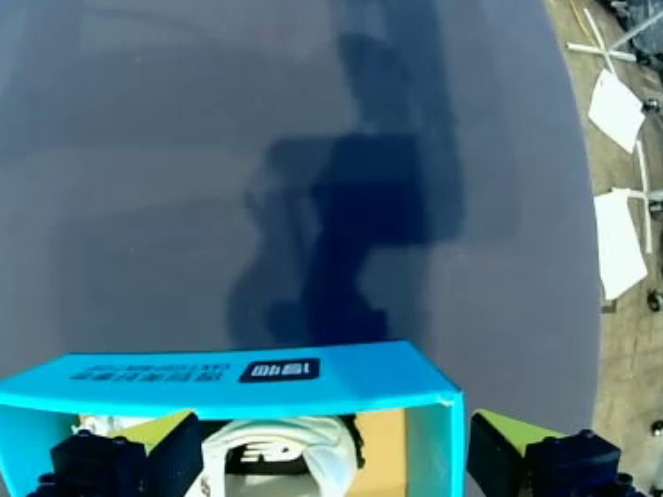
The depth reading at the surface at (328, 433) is 0.248 m.
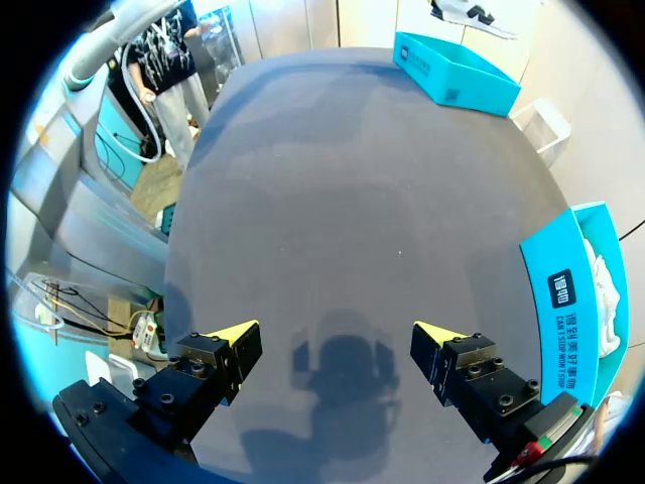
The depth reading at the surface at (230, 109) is 0.460 m.
